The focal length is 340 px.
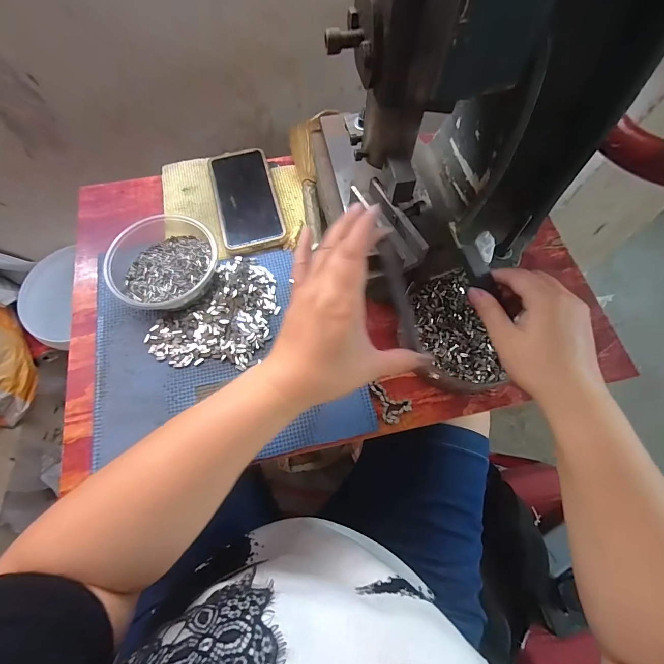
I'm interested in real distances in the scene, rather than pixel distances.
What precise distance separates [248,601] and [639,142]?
48.0 centimetres

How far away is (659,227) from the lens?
1.47m

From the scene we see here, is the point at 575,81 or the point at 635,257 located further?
the point at 635,257

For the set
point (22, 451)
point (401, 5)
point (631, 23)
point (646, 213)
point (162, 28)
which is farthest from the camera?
point (22, 451)

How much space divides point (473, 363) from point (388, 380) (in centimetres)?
8.9

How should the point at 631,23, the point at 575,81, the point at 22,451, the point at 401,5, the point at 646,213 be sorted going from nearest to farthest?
the point at 401,5
the point at 631,23
the point at 575,81
the point at 646,213
the point at 22,451

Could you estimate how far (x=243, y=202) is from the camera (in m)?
0.44

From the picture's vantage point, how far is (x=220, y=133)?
0.60m

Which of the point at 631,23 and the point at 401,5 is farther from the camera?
the point at 631,23

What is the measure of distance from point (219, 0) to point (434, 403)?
582 mm

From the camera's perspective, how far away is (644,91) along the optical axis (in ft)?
1.49

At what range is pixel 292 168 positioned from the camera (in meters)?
0.47

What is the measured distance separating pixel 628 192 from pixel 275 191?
2.102 feet

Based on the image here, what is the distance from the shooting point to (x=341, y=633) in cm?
20.0

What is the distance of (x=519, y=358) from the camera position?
0.27m

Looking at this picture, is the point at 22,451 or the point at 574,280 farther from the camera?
the point at 22,451

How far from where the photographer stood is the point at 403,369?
0.897ft

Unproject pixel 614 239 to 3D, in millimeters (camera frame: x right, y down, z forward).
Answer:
(626, -205, 754)

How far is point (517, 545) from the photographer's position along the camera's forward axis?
489 millimetres

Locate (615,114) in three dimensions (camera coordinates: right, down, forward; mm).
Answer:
(236, -181, 284)

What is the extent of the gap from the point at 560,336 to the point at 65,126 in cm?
82.3

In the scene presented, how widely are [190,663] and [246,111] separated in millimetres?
671

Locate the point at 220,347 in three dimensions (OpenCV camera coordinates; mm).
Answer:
(-120, 17, 367)
